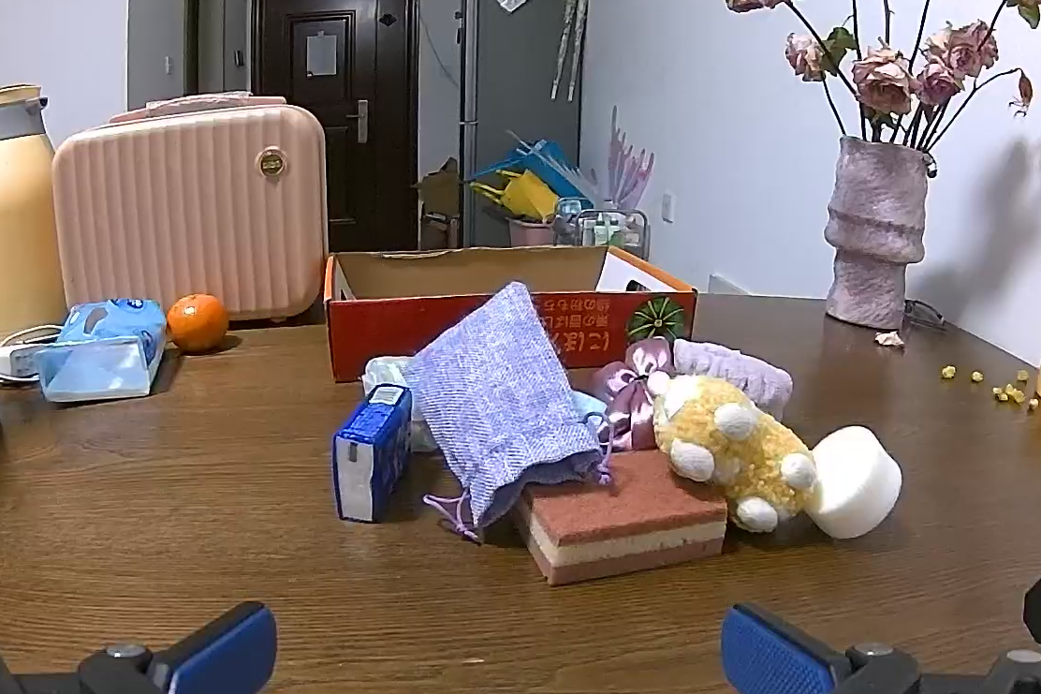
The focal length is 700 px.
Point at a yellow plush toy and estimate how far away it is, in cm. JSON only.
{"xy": [715, 434], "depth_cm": 33.3}
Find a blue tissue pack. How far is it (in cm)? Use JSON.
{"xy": [372, 447], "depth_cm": 35.5}
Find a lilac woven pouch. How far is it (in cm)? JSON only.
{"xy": [491, 388], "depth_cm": 37.3}
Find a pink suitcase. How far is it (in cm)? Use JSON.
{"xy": [205, 193], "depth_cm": 63.6}
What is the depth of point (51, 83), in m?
2.172
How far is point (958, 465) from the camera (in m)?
0.452
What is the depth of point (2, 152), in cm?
58.9
